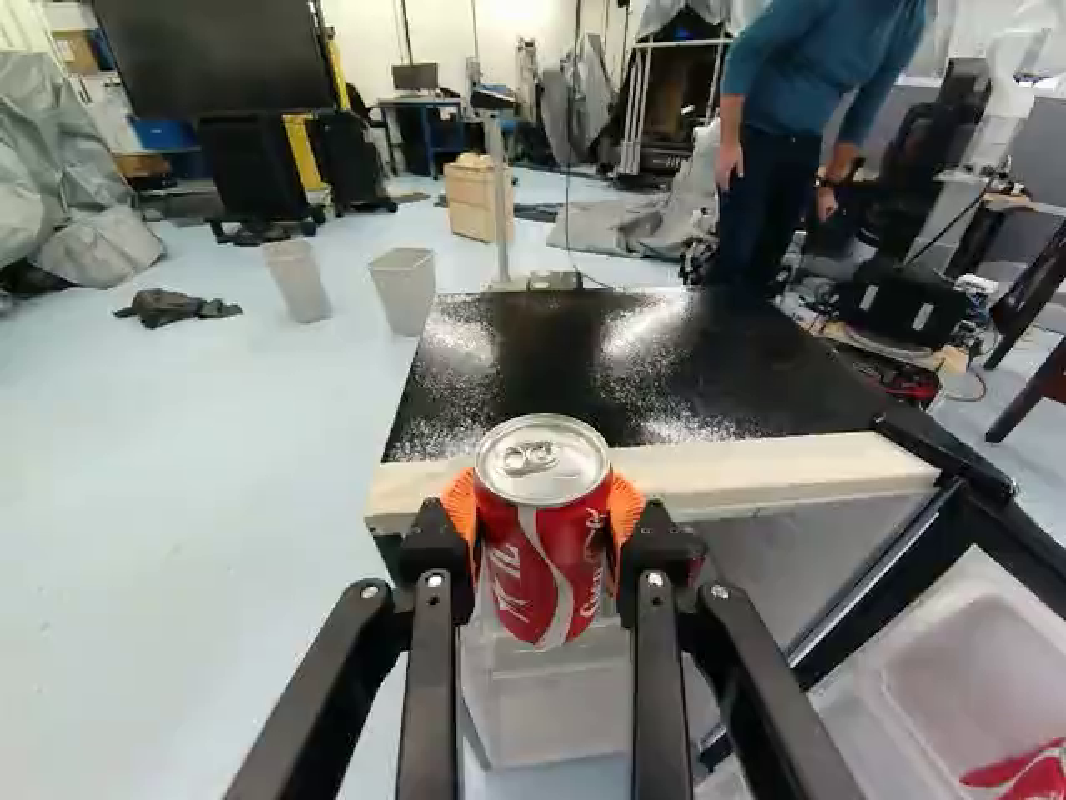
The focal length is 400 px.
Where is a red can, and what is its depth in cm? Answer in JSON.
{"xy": [542, 465], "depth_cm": 17.1}
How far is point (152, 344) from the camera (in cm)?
209.0
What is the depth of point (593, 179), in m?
5.804
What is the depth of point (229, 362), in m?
1.947
